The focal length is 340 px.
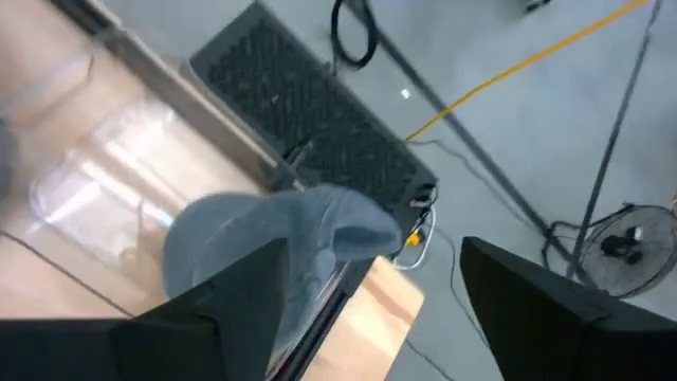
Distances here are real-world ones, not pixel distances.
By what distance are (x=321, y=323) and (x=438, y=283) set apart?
4.231ft

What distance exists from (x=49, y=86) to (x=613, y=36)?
142.47 inches

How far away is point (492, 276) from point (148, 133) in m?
0.35

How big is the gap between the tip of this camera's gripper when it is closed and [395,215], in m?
0.69

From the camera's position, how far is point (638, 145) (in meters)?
2.66

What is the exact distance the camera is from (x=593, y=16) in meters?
2.58

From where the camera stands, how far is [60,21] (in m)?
0.32

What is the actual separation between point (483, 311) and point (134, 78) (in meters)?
0.38

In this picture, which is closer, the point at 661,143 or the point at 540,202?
the point at 540,202

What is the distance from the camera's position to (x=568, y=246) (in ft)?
6.68

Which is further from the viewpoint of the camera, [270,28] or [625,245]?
[625,245]

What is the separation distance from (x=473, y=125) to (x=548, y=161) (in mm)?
654

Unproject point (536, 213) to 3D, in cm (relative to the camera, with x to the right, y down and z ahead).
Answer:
(113.7, 11.1, 196.0)

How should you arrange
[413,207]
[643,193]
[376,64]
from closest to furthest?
[413,207] → [376,64] → [643,193]

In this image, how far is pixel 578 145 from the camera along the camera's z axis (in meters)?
2.26

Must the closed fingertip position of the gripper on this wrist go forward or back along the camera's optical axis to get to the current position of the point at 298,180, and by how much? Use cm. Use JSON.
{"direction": "forward", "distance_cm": 27.4}

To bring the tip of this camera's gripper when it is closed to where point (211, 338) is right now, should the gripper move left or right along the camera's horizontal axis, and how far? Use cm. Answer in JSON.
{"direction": "left", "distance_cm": 3.2}

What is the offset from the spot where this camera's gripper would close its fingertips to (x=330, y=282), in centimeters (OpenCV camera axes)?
(-2.1, 8.0, 27.2)

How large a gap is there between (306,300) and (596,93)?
10.071 feet

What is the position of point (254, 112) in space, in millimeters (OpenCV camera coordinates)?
(-166, -158, 663)

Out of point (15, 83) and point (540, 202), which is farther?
point (540, 202)

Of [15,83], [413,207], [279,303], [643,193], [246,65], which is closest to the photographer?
[279,303]

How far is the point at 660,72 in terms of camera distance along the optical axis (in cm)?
301.3

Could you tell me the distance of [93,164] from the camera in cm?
31.2

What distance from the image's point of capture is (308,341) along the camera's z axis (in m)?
0.36

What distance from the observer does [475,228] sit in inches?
67.27

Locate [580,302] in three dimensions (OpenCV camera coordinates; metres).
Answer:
(0.045, 0.020, 0.064)
